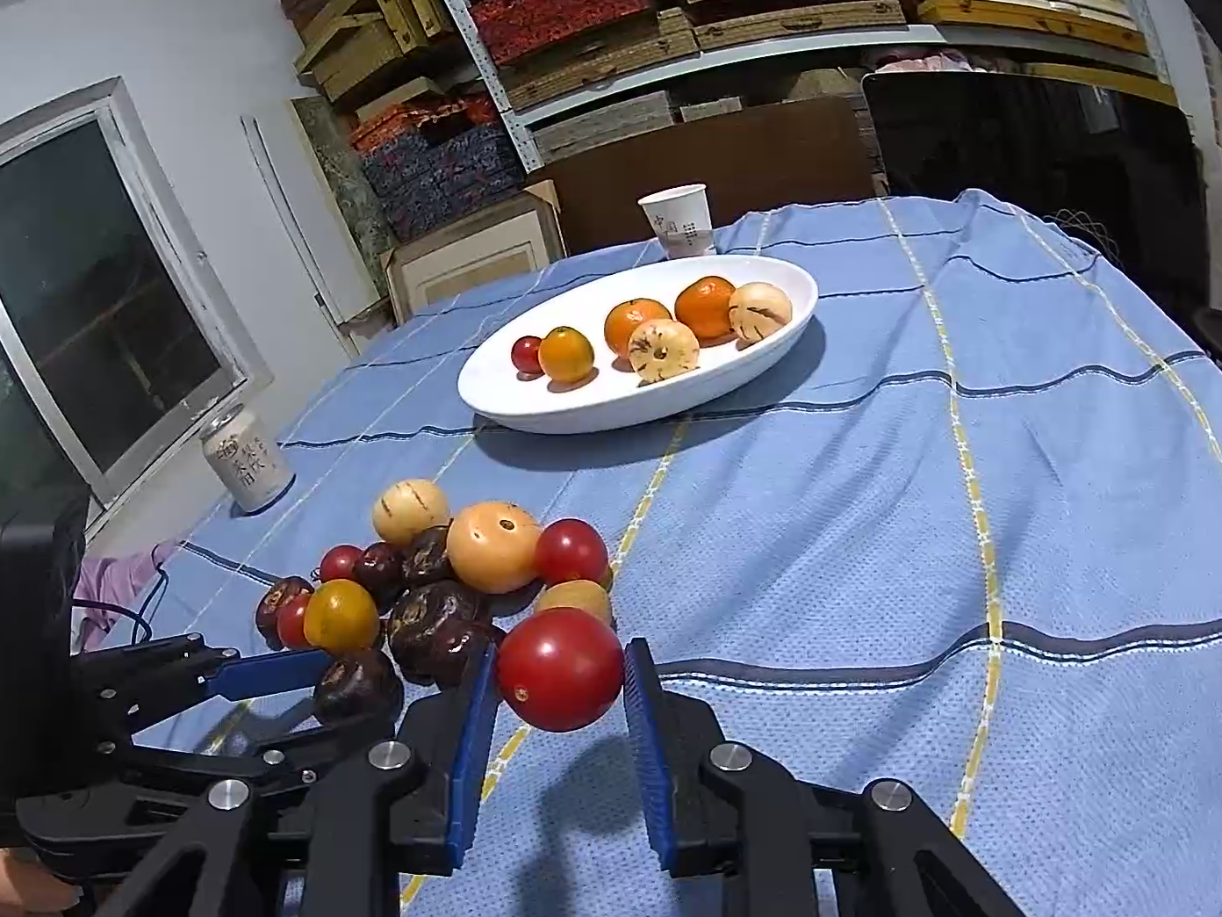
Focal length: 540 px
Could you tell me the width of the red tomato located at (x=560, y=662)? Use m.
~0.028 meters

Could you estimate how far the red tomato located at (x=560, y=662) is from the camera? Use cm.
~11.2 centimeters

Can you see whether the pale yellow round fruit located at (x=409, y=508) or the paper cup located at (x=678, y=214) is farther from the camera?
the paper cup

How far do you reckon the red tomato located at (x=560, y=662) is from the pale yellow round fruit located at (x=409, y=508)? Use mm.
~177 millimeters

